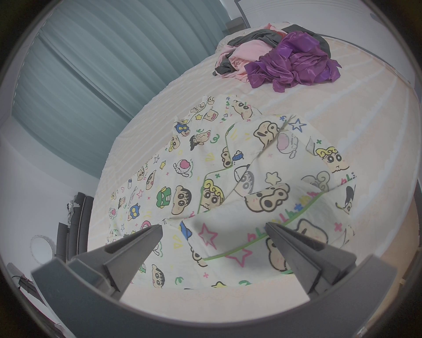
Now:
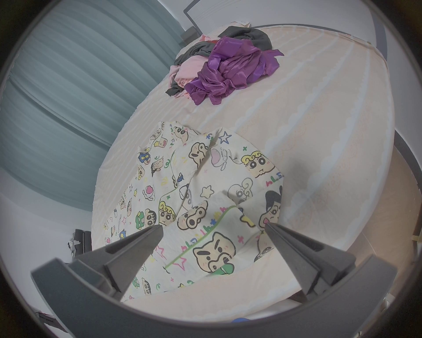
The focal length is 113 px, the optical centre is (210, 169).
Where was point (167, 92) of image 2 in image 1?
[216, 69]
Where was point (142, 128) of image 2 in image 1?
[177, 102]
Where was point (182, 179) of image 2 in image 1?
[240, 158]
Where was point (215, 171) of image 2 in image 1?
[283, 158]
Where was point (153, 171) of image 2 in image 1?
[194, 144]
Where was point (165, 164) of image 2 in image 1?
[212, 139]
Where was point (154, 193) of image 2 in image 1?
[191, 169]
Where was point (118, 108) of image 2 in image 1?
[149, 81]
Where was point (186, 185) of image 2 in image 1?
[247, 166]
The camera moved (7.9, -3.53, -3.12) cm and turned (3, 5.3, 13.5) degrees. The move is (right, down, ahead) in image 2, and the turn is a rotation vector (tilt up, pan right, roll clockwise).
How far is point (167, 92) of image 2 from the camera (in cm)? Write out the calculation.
Same point in image 1: (216, 69)
Lens distortion: too large to triangulate
Depth by eye ≈ 37.4 cm
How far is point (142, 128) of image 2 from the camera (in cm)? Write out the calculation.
Same point in image 1: (177, 102)
Lens distortion: too large to triangulate
Depth by eye ≈ 49.8 cm
